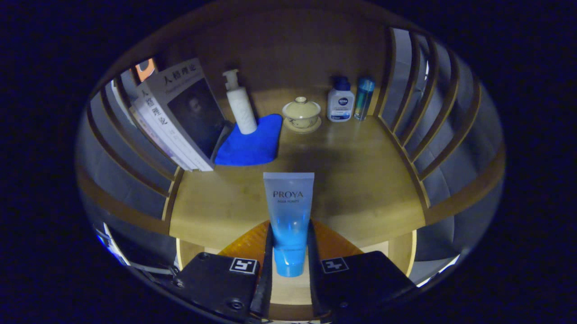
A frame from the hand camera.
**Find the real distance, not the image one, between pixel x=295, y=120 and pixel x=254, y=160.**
About 0.125 m

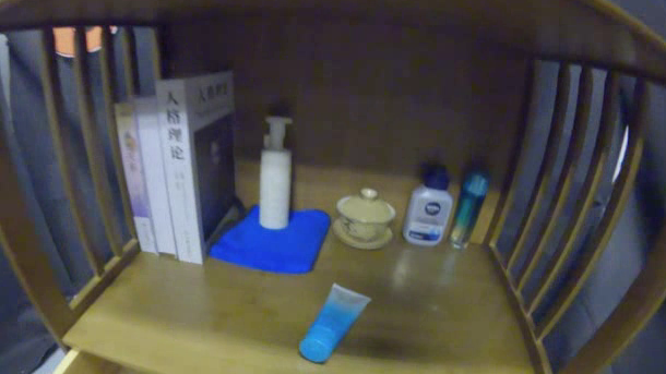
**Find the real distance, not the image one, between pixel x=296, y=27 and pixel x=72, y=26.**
About 0.292 m

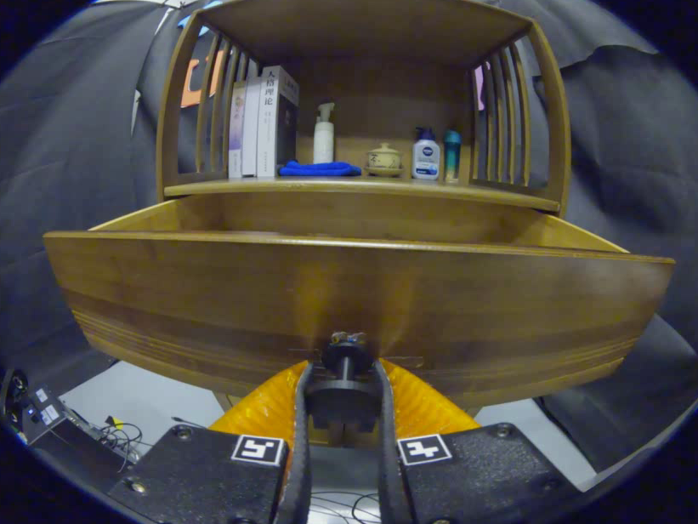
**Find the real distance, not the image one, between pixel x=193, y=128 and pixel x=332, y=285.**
About 1.090 m

